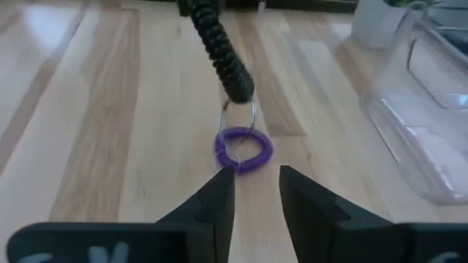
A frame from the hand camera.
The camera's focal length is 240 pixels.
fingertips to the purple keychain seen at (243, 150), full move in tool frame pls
Left 0.3 cm, then down 3.7 cm, then forward 10.6 cm.
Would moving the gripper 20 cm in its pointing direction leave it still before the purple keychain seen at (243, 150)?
No.
